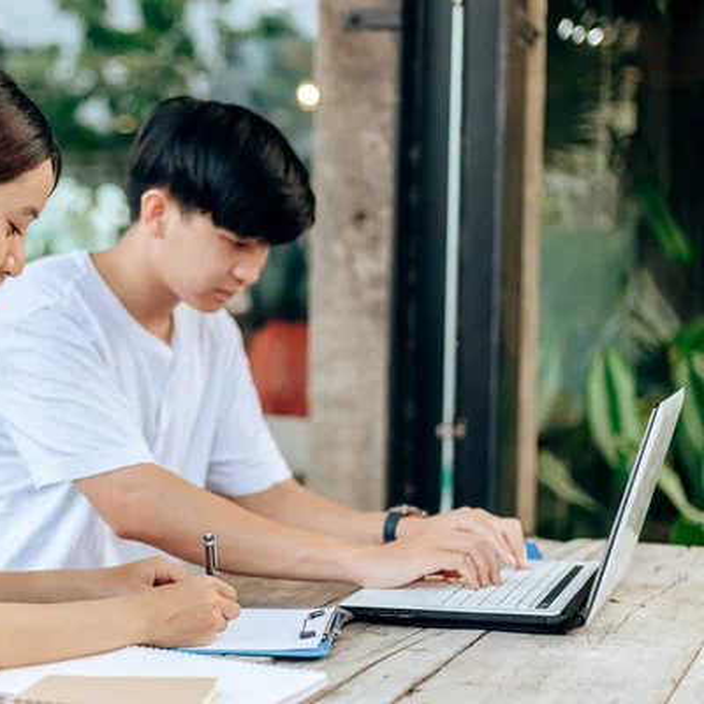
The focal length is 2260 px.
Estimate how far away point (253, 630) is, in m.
2.325
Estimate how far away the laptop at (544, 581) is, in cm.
246.9
